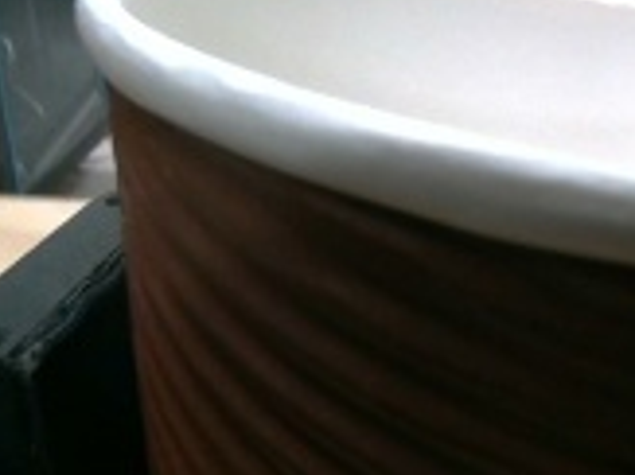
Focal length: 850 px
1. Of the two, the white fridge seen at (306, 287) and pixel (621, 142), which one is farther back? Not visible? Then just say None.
None
